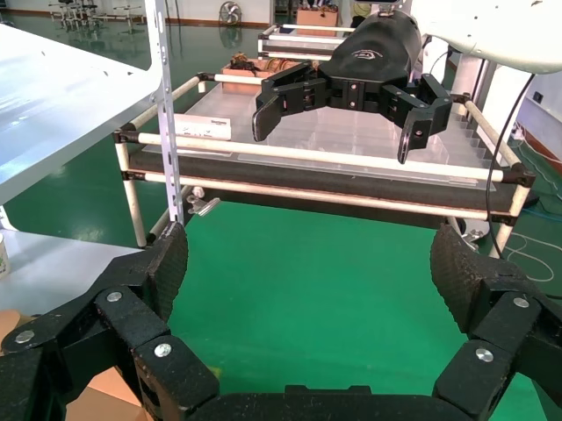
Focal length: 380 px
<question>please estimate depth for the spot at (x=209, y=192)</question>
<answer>114.3 cm</answer>
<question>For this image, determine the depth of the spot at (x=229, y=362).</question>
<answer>51.7 cm</answer>
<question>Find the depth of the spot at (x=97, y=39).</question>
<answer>429.6 cm</answer>
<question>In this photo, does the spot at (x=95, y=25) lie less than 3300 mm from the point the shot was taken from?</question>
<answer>no</answer>
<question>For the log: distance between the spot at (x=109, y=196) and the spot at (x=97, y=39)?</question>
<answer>288.3 cm</answer>
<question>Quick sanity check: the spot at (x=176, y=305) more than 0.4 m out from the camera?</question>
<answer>yes</answer>
